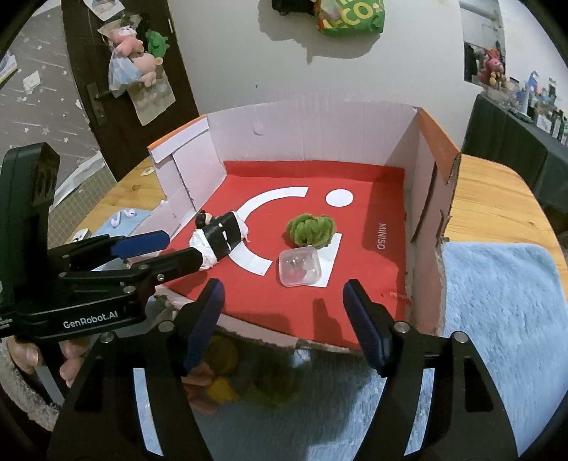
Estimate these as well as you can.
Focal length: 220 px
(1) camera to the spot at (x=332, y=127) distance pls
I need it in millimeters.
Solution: Approx. 231 millimetres
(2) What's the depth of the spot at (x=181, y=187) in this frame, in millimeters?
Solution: Approx. 261 millimetres
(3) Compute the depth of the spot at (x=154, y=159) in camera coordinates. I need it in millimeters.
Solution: Approx. 206 millimetres
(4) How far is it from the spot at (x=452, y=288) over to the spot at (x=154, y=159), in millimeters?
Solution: Approx. 325 millimetres
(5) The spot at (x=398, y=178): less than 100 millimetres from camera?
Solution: Nope
